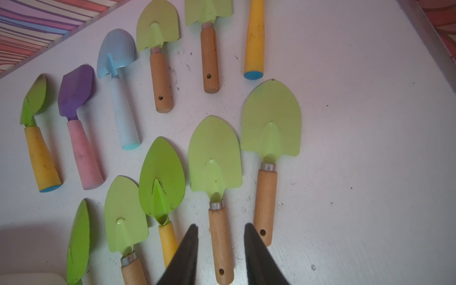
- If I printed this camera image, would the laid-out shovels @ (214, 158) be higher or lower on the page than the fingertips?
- The laid-out shovels @ (214, 158) is higher in the camera image.
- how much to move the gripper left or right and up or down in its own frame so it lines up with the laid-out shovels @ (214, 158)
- The gripper should go 0.009 m to the left and 0.027 m down.
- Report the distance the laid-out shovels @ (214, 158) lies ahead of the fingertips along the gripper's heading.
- The laid-out shovels @ (214, 158) is 0.123 m ahead.
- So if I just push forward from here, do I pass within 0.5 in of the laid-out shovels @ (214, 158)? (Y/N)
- N
